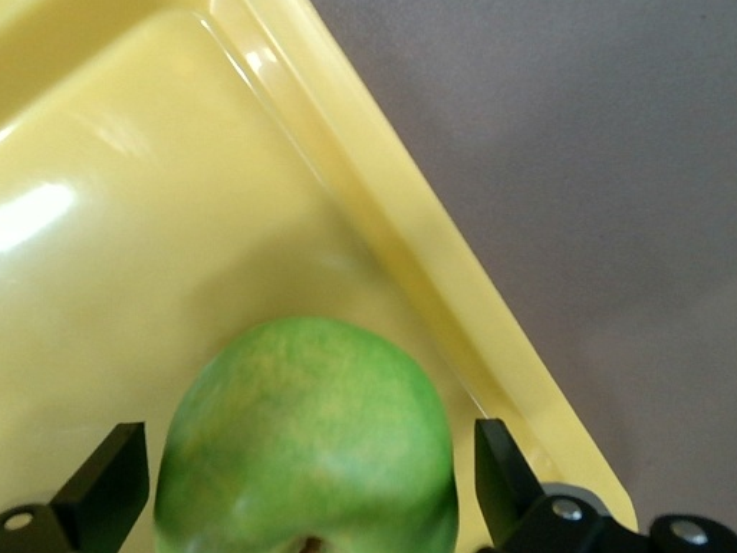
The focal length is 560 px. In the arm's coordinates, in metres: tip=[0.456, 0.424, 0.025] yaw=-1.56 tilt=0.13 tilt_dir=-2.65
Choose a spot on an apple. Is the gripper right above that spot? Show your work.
Apple: pixel (305, 450)
Going straight down, the gripper lands at: (311, 431)
Gap right in the image ~ -0.001 m
Gap up in the image ~ 0.021 m (measured in the arm's xy plane; from this camera angle, the point appears below the landing spot)
Image right, in the arm's axes = (cos(yaw), sin(yaw)) = (cos(-1.56), sin(-1.56)) = (0.011, -1.000)
Image up, in the arm's axes = (-sin(yaw), cos(yaw)) = (1.000, 0.011)
Move = gap right * image right + gap up * image up = -0.001 * (0.011, -1.000) + 0.021 * (1.000, 0.011) = (0.021, 0.001) m
Goal = tip + move = (0.456, 0.424) + (0.021, 0.001) = (0.477, 0.425) m
Distance to move = sqrt(0.021**2 + 0.001**2) = 0.021 m
Lined up (within 0.02 m)? 0.021 >= 0.02, so no
